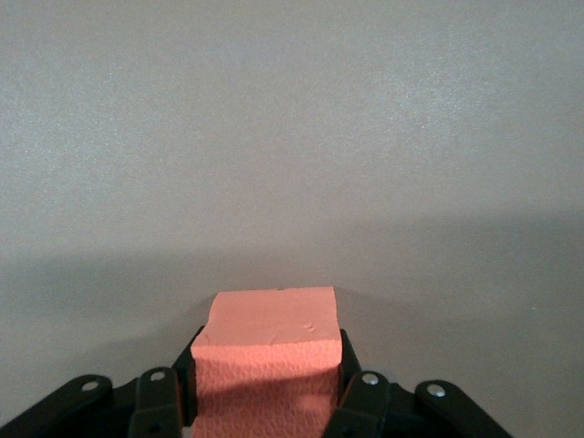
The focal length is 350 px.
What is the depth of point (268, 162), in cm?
17.5
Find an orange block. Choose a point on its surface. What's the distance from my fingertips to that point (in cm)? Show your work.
Where the fingertips would meet: at (272, 356), depth ≈ 16.4 cm
Orange block: at (266, 351), depth ≈ 12.6 cm
Forward = object depth − fingertip depth = 12.6 − 16.4 = -3.8 cm
Right of the fingertips ≈ 0.0 cm
Down from the fingertips ≈ -1.6 cm
Distance = √(forward² + right² + down²) = √((-3.8)² + 0.0² + (-1.6)²) = 4.1 cm
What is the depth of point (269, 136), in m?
0.174
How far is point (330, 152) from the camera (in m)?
0.175
